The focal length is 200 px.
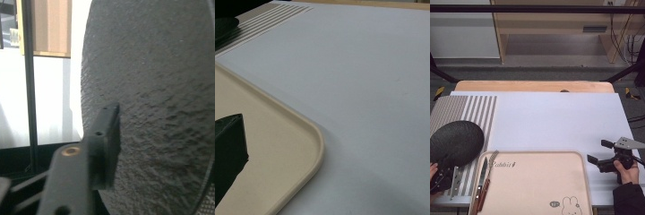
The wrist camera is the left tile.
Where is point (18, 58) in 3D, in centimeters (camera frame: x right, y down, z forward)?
(-52.8, -29.4, 125.9)

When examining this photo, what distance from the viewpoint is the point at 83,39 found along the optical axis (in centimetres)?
23.0

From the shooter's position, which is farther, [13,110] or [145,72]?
[13,110]

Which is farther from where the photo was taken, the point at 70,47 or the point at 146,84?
the point at 70,47

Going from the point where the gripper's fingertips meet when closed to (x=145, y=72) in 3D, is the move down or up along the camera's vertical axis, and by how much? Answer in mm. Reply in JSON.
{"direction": "up", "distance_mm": 32}

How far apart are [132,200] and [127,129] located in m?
0.055

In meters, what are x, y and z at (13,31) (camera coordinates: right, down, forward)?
(-0.565, -0.459, 1.273)

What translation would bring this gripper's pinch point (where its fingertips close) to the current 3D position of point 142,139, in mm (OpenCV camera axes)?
(-1, 16, 30)

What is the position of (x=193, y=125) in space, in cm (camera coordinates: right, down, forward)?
(4.0, 0.8, 8.5)

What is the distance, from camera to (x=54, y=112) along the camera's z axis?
1.495m

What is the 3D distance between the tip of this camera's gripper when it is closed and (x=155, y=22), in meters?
0.060

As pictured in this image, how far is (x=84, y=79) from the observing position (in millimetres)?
243

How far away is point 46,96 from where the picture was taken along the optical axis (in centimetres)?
144.4

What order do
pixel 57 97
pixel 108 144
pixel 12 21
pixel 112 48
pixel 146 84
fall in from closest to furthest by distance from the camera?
1. pixel 108 144
2. pixel 146 84
3. pixel 112 48
4. pixel 57 97
5. pixel 12 21

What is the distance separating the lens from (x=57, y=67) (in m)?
1.396

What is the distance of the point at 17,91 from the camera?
130.9 cm

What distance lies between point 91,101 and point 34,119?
1.048m

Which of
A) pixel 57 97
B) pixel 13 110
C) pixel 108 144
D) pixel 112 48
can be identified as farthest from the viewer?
pixel 57 97

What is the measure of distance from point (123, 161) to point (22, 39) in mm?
1144

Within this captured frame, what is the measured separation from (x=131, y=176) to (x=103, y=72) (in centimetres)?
10.6

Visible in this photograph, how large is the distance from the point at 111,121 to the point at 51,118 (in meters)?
1.474

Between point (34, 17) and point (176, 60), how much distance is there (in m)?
1.377

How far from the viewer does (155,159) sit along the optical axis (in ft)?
0.399

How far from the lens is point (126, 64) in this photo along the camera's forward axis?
16.4cm

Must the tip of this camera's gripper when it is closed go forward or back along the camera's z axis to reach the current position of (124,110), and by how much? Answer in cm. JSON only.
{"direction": "forward", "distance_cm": 6.0}

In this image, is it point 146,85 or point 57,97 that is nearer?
point 146,85

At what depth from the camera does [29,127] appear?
3.965 ft
